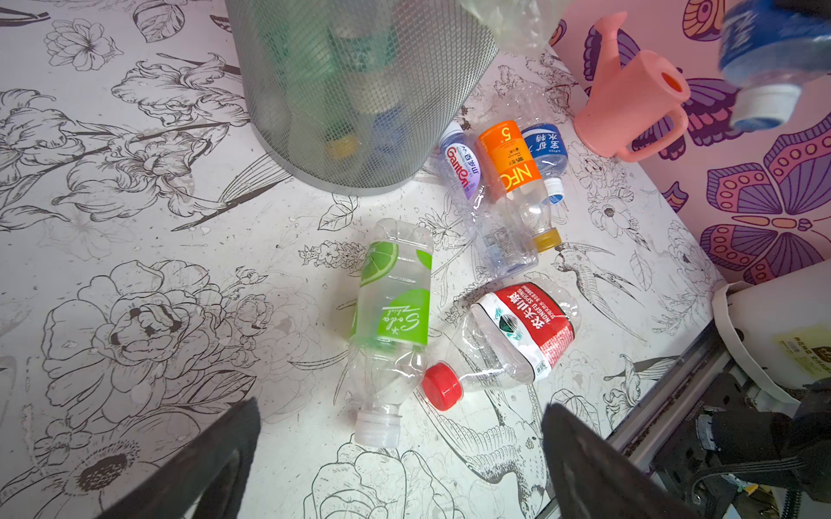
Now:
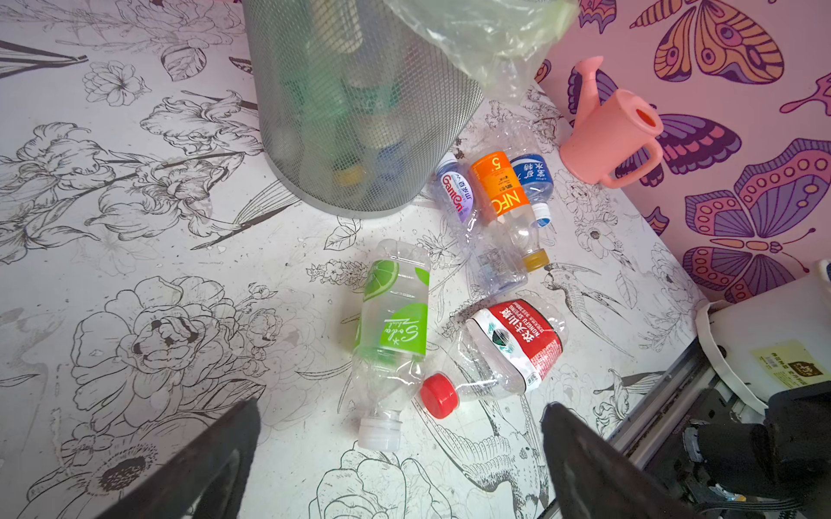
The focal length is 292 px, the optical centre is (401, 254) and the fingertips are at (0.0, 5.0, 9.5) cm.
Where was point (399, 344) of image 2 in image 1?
[398, 334]
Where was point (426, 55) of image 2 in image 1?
out of view
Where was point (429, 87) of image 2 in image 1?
[432, 37]
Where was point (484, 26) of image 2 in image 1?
out of view
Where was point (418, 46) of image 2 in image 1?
out of view
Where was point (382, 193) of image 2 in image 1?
[380, 168]
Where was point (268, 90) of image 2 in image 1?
[247, 46]
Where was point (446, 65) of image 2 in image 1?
[453, 8]
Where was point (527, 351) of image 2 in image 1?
[536, 338]
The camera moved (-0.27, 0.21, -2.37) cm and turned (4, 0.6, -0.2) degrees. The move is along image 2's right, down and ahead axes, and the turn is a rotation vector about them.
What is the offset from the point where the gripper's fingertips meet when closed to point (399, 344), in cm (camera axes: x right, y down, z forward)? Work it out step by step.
Match in image 1: (398, 334)
Lens distortion: small, but non-square pixels can throw off triangulation
Depth ≈ 23.4 cm
Right of the camera ≈ -0.2 cm
Down from the camera ≈ 6.8 cm
Offset = (right, down, depth) − fingertips = (-0.2, 6.8, 23.4) − (0.0, 5.0, 9.5) = (-0.2, 1.8, 13.9) cm
Between the fingers? no
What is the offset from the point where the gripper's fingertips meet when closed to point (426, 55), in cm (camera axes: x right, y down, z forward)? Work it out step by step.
Match in image 1: out of view, so can't triangulate
Depth ≈ 18.1 cm
Right of the camera ≈ 1.5 cm
Down from the camera ≈ -11.6 cm
Offset = (right, down, depth) − fingertips = (1.5, -11.6, 18.1) − (0.0, 5.0, 9.5) = (1.5, -16.6, 8.6) cm
Between the fingers? no
